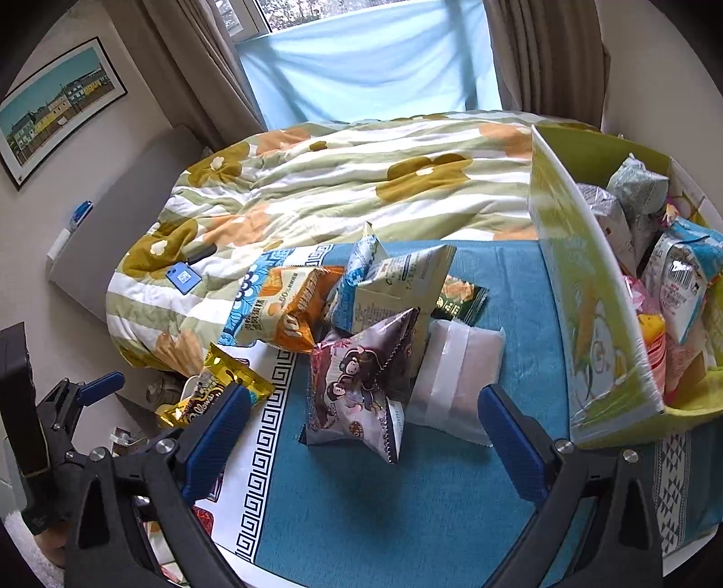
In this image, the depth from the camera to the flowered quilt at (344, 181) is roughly 761 millimetres.
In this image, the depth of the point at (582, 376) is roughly 151 millimetres.
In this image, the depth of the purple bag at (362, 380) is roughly 173 millimetres.
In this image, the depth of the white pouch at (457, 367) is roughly 200 millimetres.
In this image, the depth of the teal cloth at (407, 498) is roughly 173 millimetres.
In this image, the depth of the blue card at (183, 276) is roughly 693 millimetres.
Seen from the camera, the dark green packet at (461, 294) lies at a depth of 253 millimetres.
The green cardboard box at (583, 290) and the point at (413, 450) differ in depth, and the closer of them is the green cardboard box at (583, 290).
